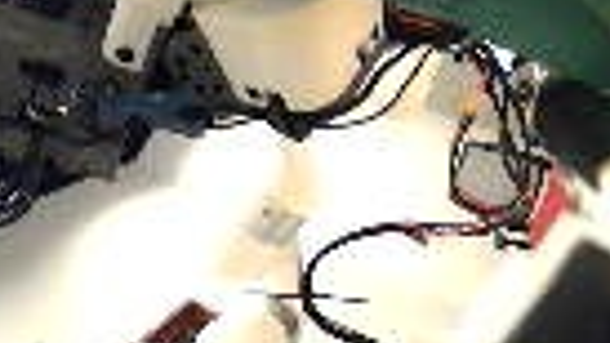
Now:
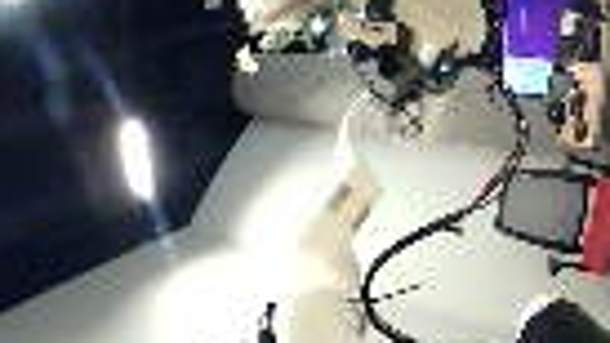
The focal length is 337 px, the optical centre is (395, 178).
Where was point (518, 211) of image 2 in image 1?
[472, 181]
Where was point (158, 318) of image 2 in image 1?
[95, 254]
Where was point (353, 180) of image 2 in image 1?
moved
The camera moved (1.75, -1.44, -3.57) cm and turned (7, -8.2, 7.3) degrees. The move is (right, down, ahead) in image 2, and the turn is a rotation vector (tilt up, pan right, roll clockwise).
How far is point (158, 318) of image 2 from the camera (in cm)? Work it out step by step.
In image 1: (95, 254)
Lens distortion: too large to triangulate
Depth ≈ 181.9 cm
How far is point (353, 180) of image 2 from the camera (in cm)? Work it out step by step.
In image 1: it moved, so can't triangulate
Depth ≈ 56.2 cm
